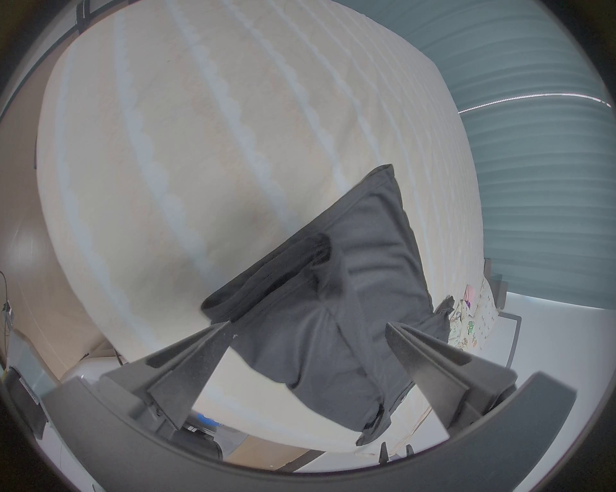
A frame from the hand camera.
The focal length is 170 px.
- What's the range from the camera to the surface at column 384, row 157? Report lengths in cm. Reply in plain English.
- 20.2 centimeters.
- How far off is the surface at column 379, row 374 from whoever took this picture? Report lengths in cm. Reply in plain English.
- About 23.5 centimeters.
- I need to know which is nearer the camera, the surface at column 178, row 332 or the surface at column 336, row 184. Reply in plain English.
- The closer one is the surface at column 178, row 332.
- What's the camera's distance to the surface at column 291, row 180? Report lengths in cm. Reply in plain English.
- That's 14.3 centimeters.
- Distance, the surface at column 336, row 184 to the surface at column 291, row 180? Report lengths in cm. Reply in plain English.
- Straight line: 5.1 centimeters.
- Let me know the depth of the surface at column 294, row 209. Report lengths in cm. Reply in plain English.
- Its depth is about 14.7 centimeters.
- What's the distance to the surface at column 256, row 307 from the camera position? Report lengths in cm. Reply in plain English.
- That's 13.2 centimeters.
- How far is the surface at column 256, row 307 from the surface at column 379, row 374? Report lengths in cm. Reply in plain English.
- It comes to 26.5 centimeters.
